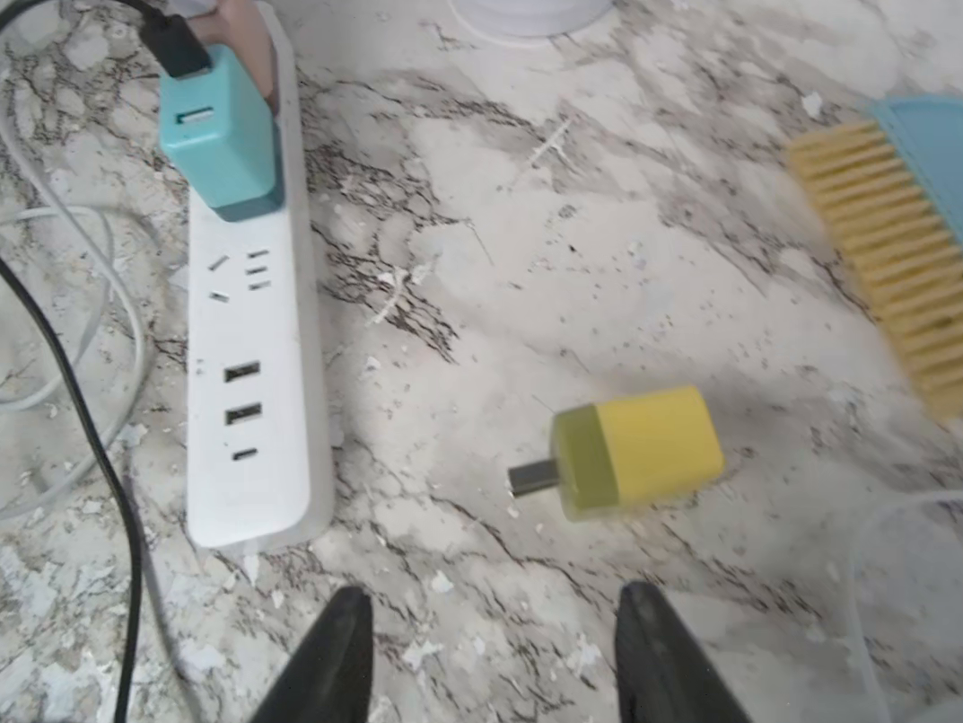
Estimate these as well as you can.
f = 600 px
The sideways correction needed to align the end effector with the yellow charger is 4.4 cm right.
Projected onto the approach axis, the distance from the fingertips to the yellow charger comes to 7.1 cm.
